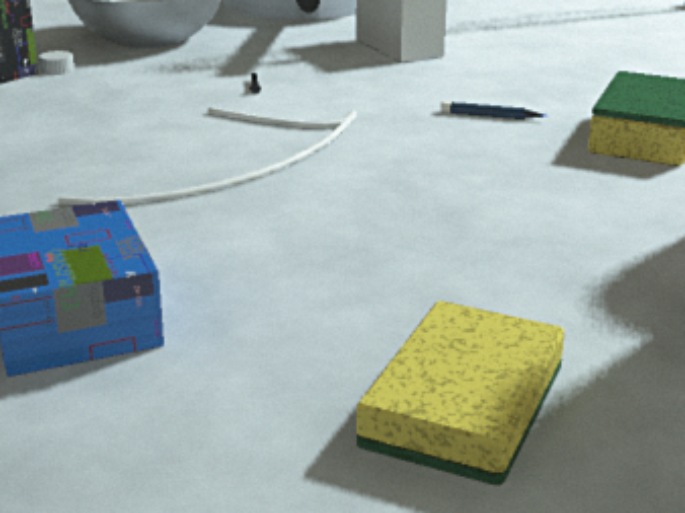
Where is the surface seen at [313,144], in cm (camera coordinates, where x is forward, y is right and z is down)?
(85.2, -2.4, -9.0)

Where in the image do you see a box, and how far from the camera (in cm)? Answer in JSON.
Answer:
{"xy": [69, 286], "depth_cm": 54.2}

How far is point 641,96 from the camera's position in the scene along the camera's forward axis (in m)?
0.849

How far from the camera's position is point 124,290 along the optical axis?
55.5cm

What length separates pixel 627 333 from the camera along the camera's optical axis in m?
0.590

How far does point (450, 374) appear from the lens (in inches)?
20.06

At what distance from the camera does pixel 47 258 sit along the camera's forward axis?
1.863 ft

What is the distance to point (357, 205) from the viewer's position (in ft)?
2.444

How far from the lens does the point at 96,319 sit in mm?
555

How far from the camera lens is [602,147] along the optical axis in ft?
2.726
